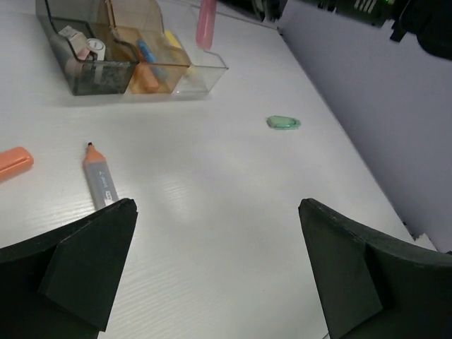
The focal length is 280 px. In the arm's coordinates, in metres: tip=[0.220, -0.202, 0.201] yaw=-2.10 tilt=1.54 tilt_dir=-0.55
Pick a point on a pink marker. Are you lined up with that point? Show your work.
Pink marker: pixel (206, 20)
Spot straight below the gripper: (128, 286)
Error right in the picture ~ -0.011 m, ignoring height (the point only appears right of the landing spot because of the viewpoint)
Error up in the picture ~ 0.227 m
Picture right, in the arm's axes = (cos(yaw), sin(yaw)) = (cos(-2.10), sin(-2.10)) = (-0.505, -0.863)
Picture up, in the arm's axes = (-sin(yaw), cos(yaw)) = (0.863, -0.505)
Move = error right * picture right + error up * picture up = -0.011 * (-0.505, -0.863) + 0.227 * (0.863, -0.505) = (0.201, -0.105) m
Goal = tip + move = (0.220, -0.202) + (0.201, -0.105) = (0.421, -0.307) m
Length of the move = sqrt(0.201**2 + (-0.105)**2) = 0.227 m
Lined up (within 0.02 m)? 0.227 >= 0.02, so no
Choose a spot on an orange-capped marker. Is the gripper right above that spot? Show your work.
Orange-capped marker: pixel (16, 160)
Spot straight below the gripper: (128, 286)
Error right in the picture ~ -0.135 m
Error up in the picture ~ 0.095 m
Picture right, in the arm's axes = (cos(yaw), sin(yaw)) = (cos(-2.10), sin(-2.10)) = (-0.505, -0.863)
Picture up, in the arm's axes = (-sin(yaw), cos(yaw)) = (0.863, -0.505)
Move = error right * picture right + error up * picture up = -0.135 * (-0.505, -0.863) + 0.095 * (0.863, -0.505) = (0.150, 0.069) m
Goal = tip + move = (0.220, -0.202) + (0.150, 0.069) = (0.370, -0.133) m
Length of the move = sqrt(0.150**2 + 0.069**2) = 0.165 m
Lined up (within 0.02 m)? 0.165 >= 0.02, so no
